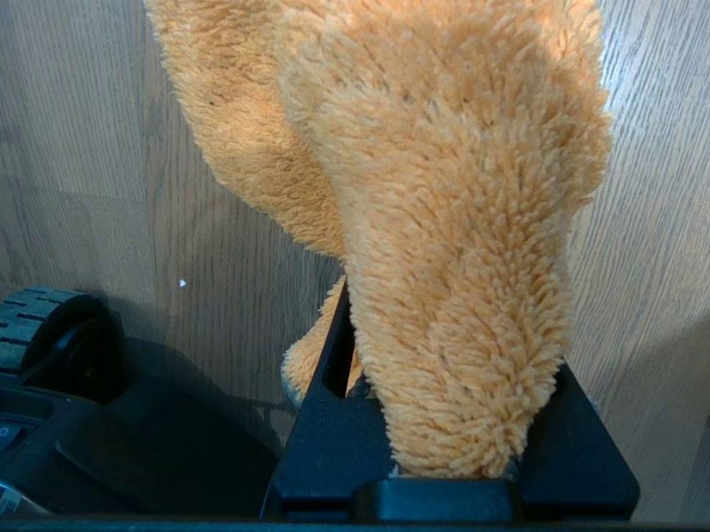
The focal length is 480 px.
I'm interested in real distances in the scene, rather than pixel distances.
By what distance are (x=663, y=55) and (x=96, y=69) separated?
48.9cm

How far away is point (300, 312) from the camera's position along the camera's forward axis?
0.502 meters

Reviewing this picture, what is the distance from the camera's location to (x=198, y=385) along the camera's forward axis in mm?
553

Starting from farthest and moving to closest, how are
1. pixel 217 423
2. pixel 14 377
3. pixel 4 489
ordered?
pixel 217 423 → pixel 14 377 → pixel 4 489

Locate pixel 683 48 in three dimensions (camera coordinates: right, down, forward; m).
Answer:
(0.273, -0.181, 0.371)

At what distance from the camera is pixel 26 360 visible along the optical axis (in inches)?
16.15

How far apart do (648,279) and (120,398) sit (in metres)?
0.522

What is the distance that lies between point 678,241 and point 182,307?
0.505 meters

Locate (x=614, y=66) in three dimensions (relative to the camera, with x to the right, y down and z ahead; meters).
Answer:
(0.219, -0.169, 0.382)

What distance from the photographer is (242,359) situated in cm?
53.1

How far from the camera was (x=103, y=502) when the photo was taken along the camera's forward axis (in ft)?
1.049

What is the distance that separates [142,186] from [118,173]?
0.025 meters

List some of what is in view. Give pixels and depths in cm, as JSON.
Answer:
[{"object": "base wheel", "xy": [26, 325], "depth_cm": 42.2}]

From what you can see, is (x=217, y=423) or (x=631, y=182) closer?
(x=631, y=182)

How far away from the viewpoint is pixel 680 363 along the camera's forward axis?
0.480m

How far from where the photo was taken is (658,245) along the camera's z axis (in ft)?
1.427

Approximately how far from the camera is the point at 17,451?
310mm

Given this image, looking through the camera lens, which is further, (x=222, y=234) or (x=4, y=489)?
(x=222, y=234)
